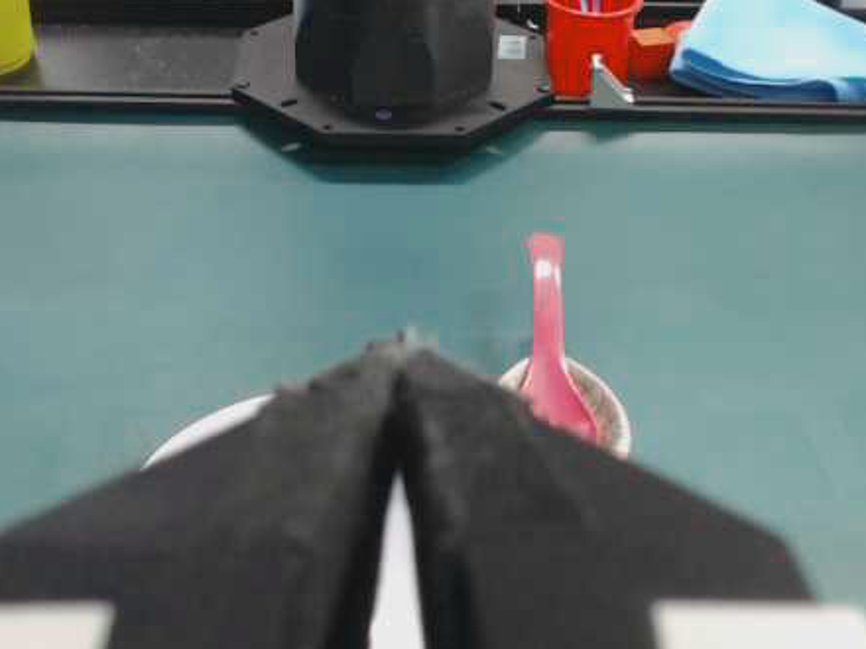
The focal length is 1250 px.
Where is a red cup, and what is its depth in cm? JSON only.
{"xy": [591, 30], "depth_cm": 83.7}
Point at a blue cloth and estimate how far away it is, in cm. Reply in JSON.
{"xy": [792, 48], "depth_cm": 86.9}
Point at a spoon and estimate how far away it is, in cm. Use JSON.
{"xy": [546, 331], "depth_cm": 53.6}
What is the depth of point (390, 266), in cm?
67.4
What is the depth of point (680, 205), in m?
0.731
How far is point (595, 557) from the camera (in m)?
0.068
